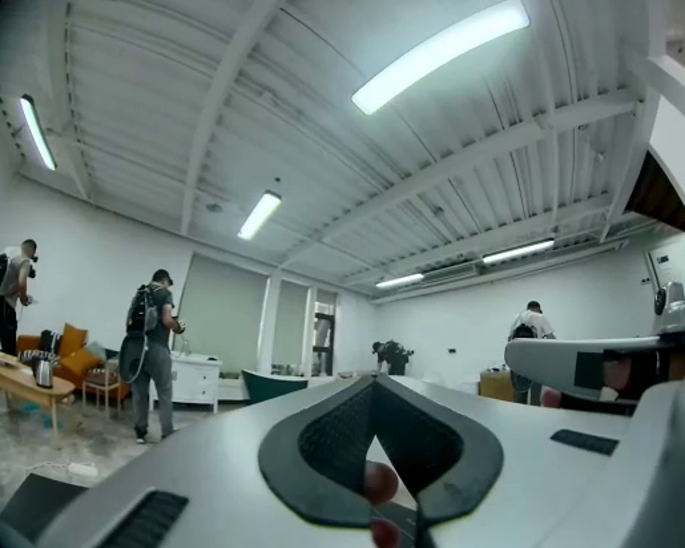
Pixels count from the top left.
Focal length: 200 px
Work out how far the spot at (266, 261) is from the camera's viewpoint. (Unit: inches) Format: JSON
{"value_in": 156.9}
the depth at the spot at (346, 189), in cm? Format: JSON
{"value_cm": 227.2}
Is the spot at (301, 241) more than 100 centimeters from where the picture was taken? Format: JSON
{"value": true}
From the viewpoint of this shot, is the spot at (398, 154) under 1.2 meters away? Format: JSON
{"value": false}
